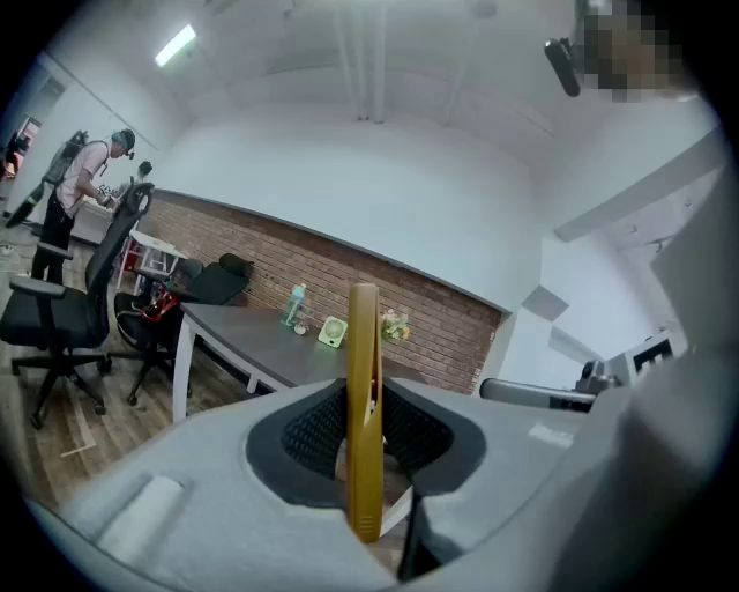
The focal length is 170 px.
distant one of the surface at 418,350, the calculator at 365,382	the surface at 418,350
range the calculator at 365,382 to the surface at 418,350	1.26 metres
the surface at 499,160 camera depth	1.24 metres
straight-line distance the surface at 510,226 to the surface at 492,163	0.70 metres
